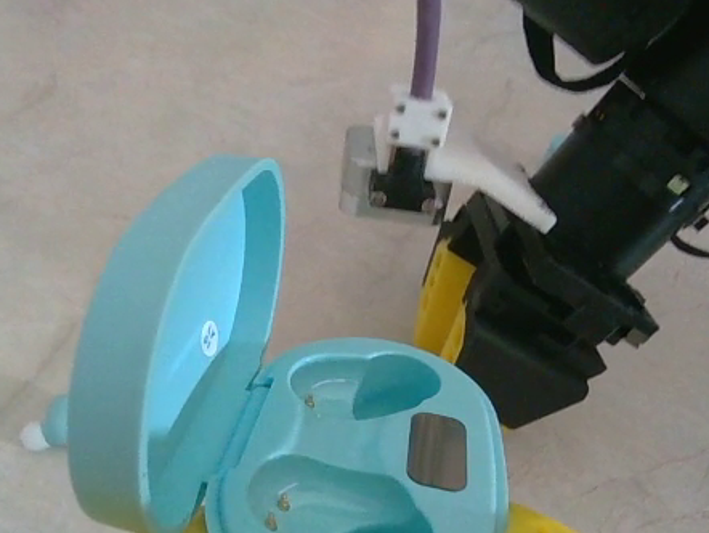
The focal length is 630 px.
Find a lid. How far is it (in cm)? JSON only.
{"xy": [135, 451], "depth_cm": 6.0}
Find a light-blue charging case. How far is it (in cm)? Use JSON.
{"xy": [342, 463], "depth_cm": 8.7}
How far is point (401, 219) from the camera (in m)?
0.24
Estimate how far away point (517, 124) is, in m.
0.49
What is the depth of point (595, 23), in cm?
20.4
